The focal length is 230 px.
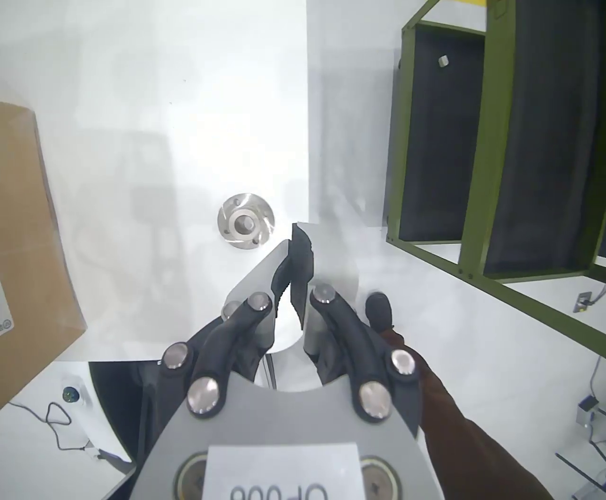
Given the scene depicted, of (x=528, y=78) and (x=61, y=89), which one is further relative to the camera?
(x=528, y=78)

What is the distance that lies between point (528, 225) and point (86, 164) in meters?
0.763

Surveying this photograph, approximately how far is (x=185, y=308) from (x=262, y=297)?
8.06 inches

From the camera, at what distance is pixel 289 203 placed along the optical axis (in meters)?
0.232

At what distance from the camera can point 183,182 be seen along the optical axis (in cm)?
21.9

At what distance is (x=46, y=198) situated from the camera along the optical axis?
0.206 meters

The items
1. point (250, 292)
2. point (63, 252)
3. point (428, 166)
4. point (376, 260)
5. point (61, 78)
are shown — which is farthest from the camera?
point (376, 260)

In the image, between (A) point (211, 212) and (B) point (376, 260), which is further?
(B) point (376, 260)

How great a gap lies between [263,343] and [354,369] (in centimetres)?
3.7

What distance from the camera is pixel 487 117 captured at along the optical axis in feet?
1.309

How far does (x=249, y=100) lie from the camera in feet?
0.673

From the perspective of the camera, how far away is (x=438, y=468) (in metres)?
0.458

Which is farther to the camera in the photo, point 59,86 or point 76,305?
point 76,305

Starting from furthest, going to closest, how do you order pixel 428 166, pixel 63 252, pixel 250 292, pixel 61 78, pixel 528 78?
pixel 428 166, pixel 528 78, pixel 63 252, pixel 61 78, pixel 250 292

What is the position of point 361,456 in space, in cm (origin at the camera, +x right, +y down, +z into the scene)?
(1.4, 4.7, 4.6)

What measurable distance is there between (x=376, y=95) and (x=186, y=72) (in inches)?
31.84

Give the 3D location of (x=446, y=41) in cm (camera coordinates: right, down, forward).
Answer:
(46.2, -60.4, 63.3)

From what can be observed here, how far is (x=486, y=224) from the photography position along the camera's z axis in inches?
16.43

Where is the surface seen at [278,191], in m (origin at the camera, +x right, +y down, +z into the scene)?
(-0.018, -0.048, 0.228)

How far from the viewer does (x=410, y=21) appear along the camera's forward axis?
0.596 m

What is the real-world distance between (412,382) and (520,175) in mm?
600

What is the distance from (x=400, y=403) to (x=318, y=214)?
81.6 centimetres

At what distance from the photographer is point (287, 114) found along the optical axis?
21.0cm
